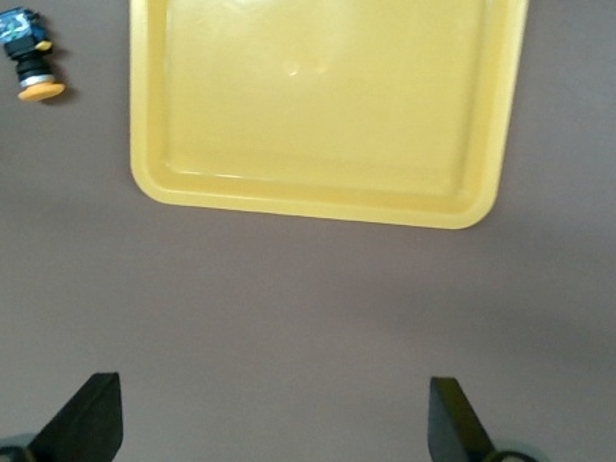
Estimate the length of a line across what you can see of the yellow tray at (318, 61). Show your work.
True span ≈ 33.8 cm
Edges: (130, 42), (515, 76)
Apparent span = √((515 - 130)² + (76 - 42)²) = 386 px
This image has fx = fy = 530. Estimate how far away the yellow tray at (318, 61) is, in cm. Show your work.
Depth = focal length · true span / apparent span = 530 · 33.8 / 386 = 46.4 cm
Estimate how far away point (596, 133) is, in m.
0.48
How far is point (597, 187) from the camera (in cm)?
49.3
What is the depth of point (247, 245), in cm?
52.3
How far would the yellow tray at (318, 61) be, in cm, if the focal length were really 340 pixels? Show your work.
Depth = focal length · true span / apparent span = 340 · 33.8 / 386 = 29.8 cm
